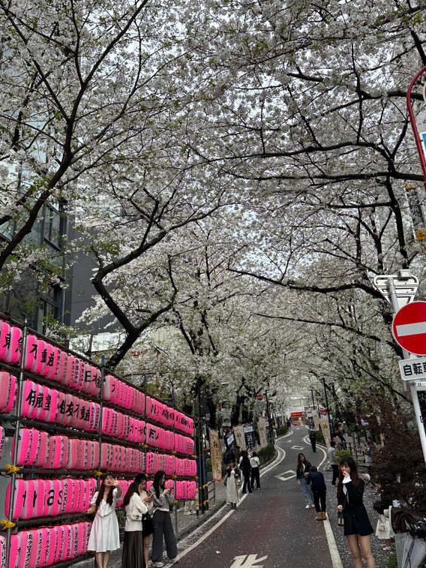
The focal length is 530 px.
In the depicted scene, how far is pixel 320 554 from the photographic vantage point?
35.8 feet

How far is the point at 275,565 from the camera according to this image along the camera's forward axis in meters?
10.2

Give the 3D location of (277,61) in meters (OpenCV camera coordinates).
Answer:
(1.03, -3.57, 8.16)

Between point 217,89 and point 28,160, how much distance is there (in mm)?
4493

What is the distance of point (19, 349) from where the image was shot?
7912mm

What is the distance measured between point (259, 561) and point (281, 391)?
5772 centimetres

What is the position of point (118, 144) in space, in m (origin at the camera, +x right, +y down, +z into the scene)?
(-1.81, -2.67, 9.97)

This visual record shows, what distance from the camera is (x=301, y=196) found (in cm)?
1241

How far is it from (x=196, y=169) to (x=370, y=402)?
21.1 feet

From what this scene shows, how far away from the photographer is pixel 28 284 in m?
20.3

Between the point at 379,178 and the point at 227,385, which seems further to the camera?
the point at 227,385

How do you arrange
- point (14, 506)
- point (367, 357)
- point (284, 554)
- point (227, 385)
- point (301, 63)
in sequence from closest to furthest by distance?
point (14, 506) → point (301, 63) → point (284, 554) → point (367, 357) → point (227, 385)

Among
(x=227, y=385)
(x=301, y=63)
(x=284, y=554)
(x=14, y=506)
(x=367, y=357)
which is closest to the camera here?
(x=14, y=506)

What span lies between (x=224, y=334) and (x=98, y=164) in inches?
649

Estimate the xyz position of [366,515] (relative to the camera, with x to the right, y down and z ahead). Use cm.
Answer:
(224, 336, 782)

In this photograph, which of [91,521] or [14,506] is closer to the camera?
[14,506]

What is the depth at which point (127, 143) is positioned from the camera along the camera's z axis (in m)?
10.9

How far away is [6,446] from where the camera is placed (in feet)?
24.8

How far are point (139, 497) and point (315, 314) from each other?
1682cm

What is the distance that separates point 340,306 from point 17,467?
20251 millimetres

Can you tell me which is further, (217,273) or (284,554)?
(217,273)

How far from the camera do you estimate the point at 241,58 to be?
8.38 m

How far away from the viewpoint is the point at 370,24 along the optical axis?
24.1ft
